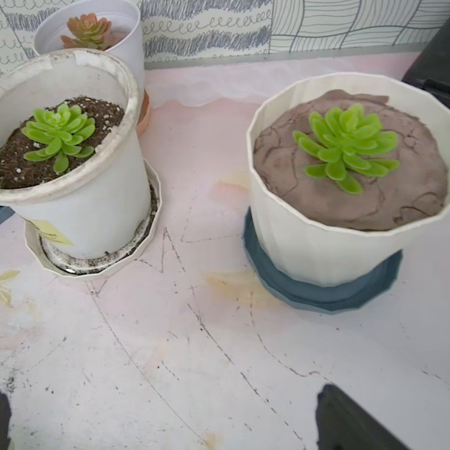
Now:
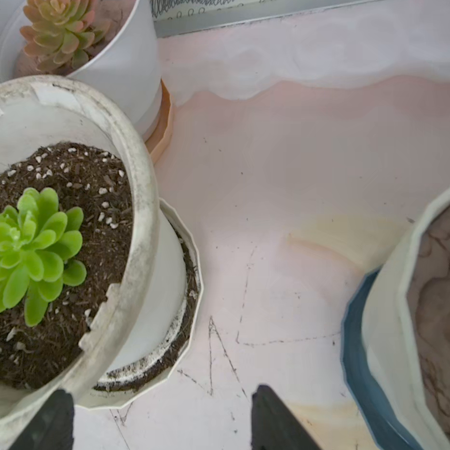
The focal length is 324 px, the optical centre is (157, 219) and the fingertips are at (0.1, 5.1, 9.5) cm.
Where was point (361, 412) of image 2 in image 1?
[255, 270]
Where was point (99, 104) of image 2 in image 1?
[113, 59]
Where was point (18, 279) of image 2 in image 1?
[55, 143]
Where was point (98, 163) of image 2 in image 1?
[104, 105]
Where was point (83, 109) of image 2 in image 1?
[102, 64]
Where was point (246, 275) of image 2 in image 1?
[191, 203]
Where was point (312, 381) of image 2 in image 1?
[227, 259]
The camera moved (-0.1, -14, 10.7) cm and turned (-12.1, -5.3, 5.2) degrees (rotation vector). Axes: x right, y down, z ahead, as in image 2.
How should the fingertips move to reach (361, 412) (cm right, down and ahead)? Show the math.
Match in image 1: (255, 270)
Lens distortion: small
Corrected for the turn = (255, 270) rotated by (12.1, 5.3, -5.2) degrees = (289, 191)
Shift in y = 191 - 412 = -221 px
Pixels from centre = 191 - 219 = -28 px
Depth = (focal length * move down - pixels from centre * move ahead) / shift = (324 * (-14) - (-28) * 10.7) / (-221) = (-4536 - (-299.6)) / (-221) = -4236.4 / (-221) = 19.2 cm
Right of the camera ≈ 12.1 cm
Down from the camera ≈ 10.7 cm
From the fingertips = (right, down, depth) - fingertips = (12.1, 10.7, 19.2) - (0.1, 5.1, 9.5) = (12.0, 5.6, 9.7) cm
If I closed now, would that point be between the fingertips? no
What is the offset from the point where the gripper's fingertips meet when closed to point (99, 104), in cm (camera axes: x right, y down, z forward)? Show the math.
Match in image 1: (113, 59)
Lens distortion: small, but non-square pixels can throw off triangulation
Depth ≈ 15.7 cm
Right of the camera ≈ -2.8 cm
Down from the camera ≈ -5.2 cm
From the fingertips = (right, down, depth) - fingertips = (-2.8, -5.2, 15.7) - (0.1, 5.1, 9.5) = (-2.9, -10.3, 6.2) cm
If I closed now, would that point be between the fingertips? no
